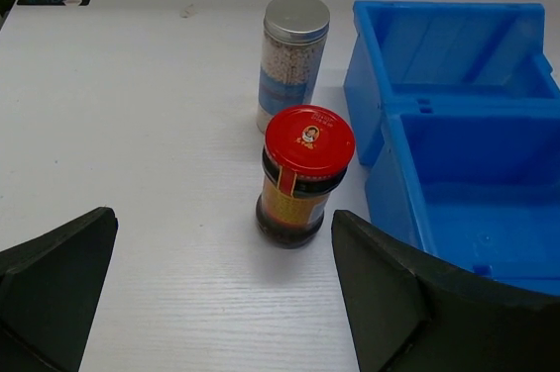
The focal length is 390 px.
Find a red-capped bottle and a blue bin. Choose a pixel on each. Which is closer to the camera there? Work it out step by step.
Red-capped bottle: pixel (309, 140), depth: about 28.2 cm
Blue bin: pixel (424, 55), depth: about 46.3 cm
Depths: 28.2 < 46.3
Answer: red-capped bottle
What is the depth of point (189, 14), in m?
0.578
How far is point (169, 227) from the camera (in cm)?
39.0
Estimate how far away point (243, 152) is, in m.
0.441
